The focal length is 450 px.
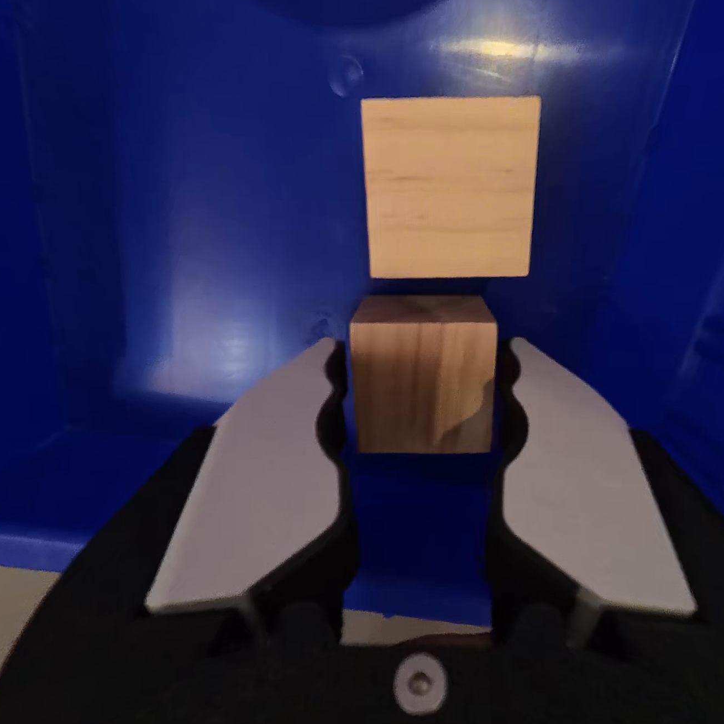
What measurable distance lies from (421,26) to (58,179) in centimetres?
11.9

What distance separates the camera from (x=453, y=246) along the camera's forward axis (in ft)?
0.35

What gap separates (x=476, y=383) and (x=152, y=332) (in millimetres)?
116

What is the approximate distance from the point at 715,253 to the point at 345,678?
11.3cm

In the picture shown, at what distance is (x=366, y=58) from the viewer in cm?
13.1

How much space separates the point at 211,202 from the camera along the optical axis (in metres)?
0.15

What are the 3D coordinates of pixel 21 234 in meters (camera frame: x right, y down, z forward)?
(-0.102, -0.038, 0.155)

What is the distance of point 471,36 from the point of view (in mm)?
125

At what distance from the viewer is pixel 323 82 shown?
0.14 metres

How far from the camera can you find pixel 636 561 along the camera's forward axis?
0.06 meters

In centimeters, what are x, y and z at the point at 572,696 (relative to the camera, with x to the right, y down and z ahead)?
(2.3, 3.6, 4.4)

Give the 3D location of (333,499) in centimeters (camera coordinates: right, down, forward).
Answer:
(-0.4, 2.4, 7.6)

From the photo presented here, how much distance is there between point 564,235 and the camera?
5.39 inches

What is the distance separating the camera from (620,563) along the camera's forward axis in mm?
60

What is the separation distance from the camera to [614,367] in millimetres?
129
